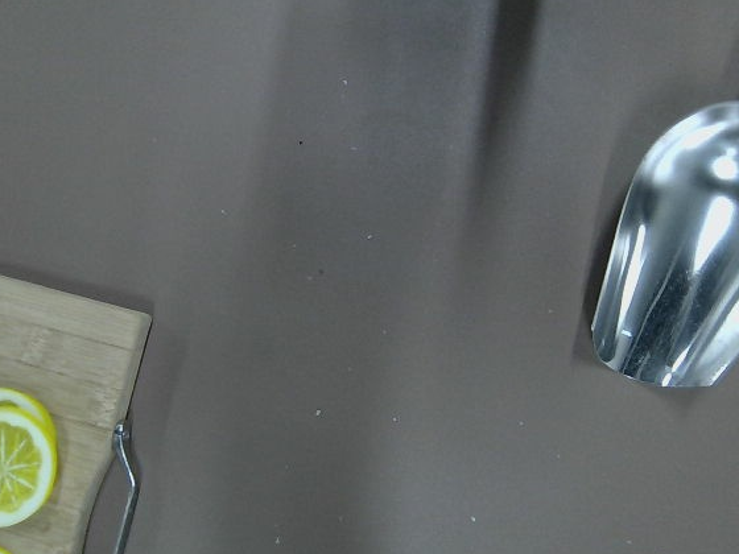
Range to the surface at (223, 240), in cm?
Roughly 35.3 cm

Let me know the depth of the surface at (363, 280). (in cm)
Roughly 34.9 cm

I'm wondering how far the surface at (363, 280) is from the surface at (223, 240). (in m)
Roughly 0.084 m

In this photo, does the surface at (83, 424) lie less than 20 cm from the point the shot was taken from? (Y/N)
N

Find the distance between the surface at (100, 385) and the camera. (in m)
Roughly 0.331 m

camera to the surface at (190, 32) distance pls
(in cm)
Roughly 36.5 cm

